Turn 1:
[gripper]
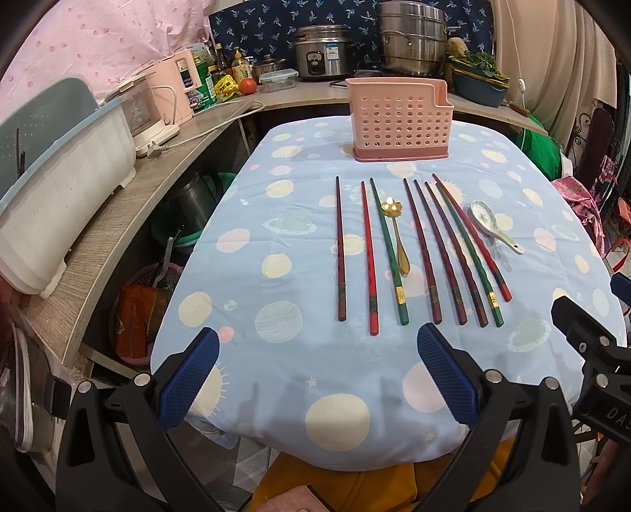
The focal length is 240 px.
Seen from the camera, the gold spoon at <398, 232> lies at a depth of 28.6cm.
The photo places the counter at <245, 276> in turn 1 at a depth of 27.4cm.
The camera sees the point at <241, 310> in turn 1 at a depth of 24.5cm.
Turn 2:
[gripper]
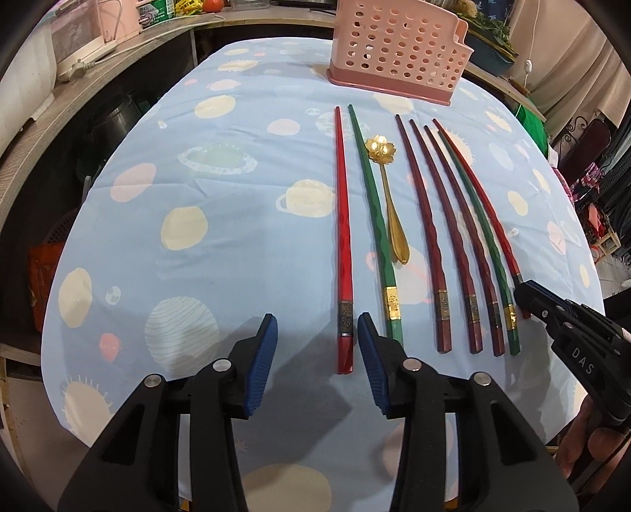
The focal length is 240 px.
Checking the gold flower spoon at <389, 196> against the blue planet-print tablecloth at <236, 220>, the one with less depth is the blue planet-print tablecloth.
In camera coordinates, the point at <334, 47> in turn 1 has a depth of 68.2cm.
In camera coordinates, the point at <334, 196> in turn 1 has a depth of 34.8cm.
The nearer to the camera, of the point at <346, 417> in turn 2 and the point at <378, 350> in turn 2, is the point at <378, 350> in turn 2.
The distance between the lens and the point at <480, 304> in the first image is 20.4cm.
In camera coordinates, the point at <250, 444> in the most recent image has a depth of 9.5cm.
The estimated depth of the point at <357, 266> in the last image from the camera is 14.6cm.
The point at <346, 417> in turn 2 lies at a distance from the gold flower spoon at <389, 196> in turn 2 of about 15.2cm.
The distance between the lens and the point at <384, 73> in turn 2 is 23.4cm.
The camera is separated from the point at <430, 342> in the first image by 9.6cm.
